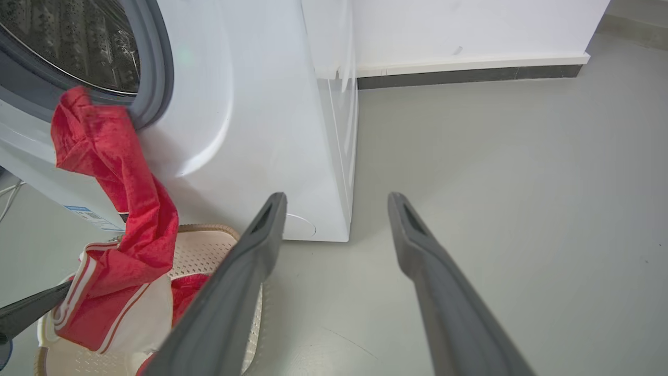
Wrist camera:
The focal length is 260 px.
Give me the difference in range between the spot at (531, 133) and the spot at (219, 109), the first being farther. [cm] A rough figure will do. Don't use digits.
thirty-five centimetres
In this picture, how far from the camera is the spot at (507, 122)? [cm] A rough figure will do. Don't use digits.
sixty-eight centimetres
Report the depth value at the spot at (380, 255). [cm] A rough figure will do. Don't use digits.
fifty-one centimetres
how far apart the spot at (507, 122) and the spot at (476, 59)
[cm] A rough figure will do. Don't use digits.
twenty-two centimetres
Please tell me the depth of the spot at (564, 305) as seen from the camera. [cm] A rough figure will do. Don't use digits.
forty-one centimetres
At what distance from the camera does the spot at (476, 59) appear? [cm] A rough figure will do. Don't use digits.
seventy-six centimetres
